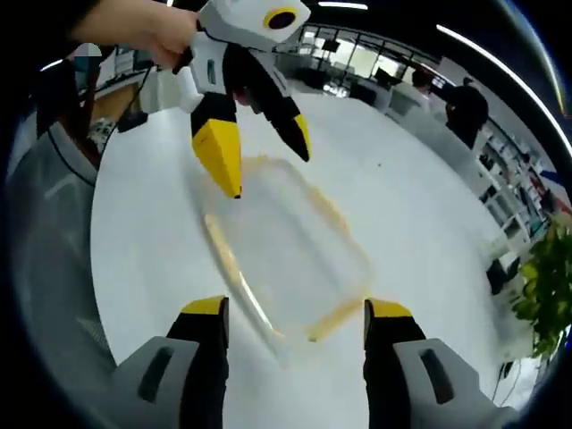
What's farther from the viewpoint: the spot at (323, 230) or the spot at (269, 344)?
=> The spot at (323, 230) is the more distant one.
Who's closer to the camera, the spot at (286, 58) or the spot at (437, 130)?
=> the spot at (437, 130)
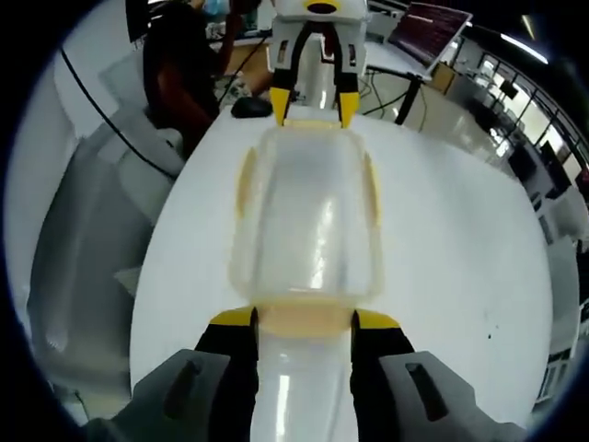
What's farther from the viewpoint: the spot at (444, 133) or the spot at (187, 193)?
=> The spot at (444, 133) is the more distant one.
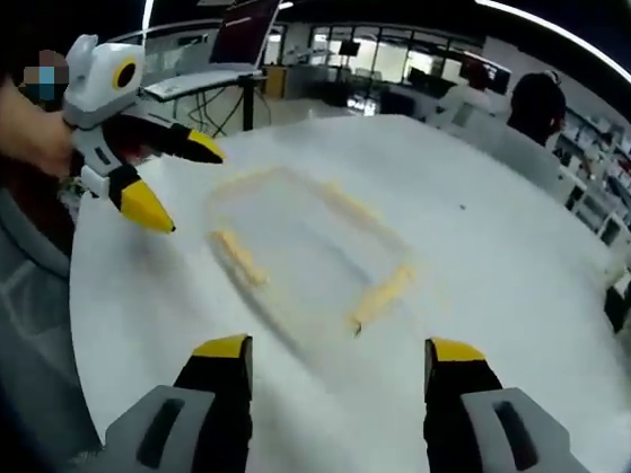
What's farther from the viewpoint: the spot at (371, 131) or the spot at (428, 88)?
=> The spot at (428, 88) is the more distant one.
